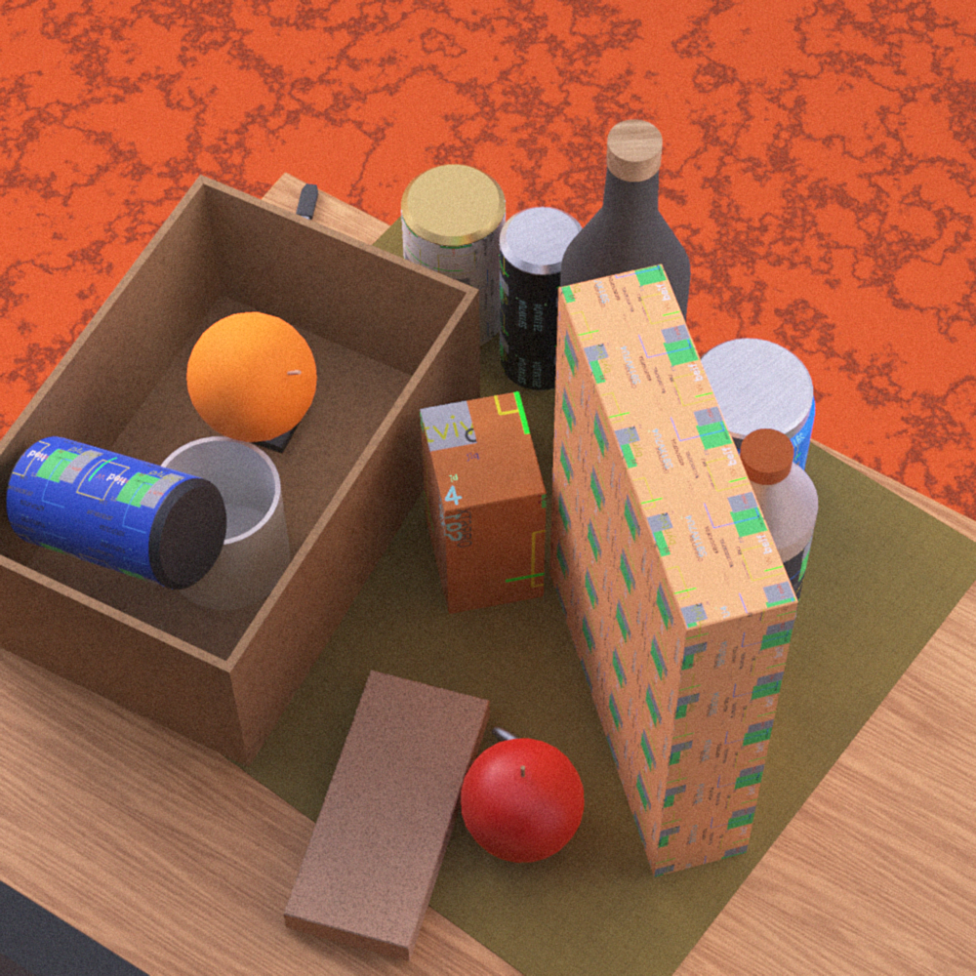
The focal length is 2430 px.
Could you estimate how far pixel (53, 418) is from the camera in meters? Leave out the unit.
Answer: 1.48
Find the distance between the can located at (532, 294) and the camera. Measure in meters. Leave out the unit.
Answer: 1.51
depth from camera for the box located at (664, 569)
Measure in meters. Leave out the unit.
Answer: 1.19
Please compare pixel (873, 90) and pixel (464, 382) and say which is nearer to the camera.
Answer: pixel (464, 382)
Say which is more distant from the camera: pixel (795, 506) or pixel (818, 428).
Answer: pixel (818, 428)
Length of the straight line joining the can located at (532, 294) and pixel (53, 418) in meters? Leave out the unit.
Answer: 0.30
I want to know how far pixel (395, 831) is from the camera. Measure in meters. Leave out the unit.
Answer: 1.41
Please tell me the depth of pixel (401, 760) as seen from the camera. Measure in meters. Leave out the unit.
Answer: 1.44
